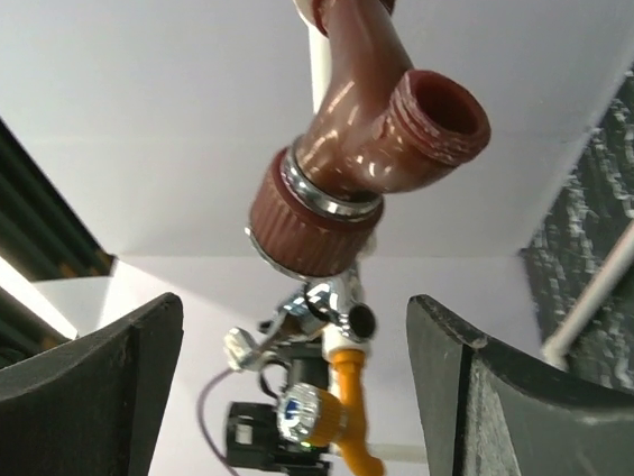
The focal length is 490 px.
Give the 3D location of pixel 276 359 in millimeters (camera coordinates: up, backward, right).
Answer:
(-148, -588, -49)

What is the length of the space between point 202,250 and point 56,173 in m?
0.35

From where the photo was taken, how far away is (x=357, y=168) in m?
0.10

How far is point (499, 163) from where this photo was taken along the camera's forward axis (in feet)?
2.75

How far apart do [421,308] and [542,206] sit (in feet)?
2.93

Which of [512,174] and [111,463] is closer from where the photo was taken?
[111,463]

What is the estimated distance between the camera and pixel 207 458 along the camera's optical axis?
0.91 m

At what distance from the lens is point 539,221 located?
974 mm

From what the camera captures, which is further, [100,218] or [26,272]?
[26,272]

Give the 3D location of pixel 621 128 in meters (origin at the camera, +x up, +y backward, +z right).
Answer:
(0.151, -0.666, 0.420)

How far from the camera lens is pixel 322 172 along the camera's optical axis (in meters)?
0.11

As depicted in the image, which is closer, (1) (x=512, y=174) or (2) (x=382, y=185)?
(2) (x=382, y=185)

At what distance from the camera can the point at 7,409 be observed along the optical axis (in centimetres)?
6.4

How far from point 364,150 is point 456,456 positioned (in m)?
0.07

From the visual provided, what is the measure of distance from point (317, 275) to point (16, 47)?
76.2cm

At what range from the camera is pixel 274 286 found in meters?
1.11

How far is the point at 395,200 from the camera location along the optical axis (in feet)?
3.10

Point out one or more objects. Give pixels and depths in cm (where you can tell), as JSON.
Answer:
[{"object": "orange faucet", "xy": [351, 415], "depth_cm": 34.5}, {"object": "chrome tap", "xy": [313, 314]}]
